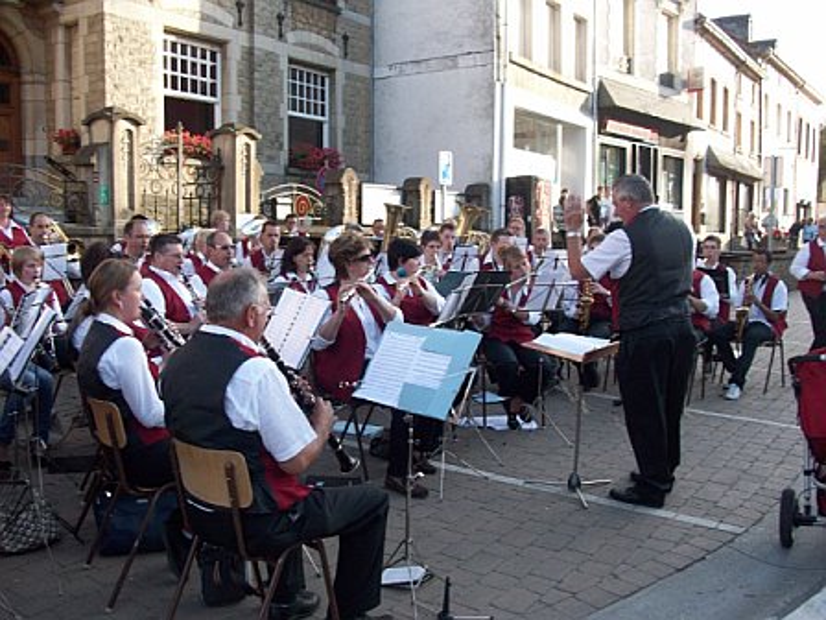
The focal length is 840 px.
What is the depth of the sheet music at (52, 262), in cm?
792.6
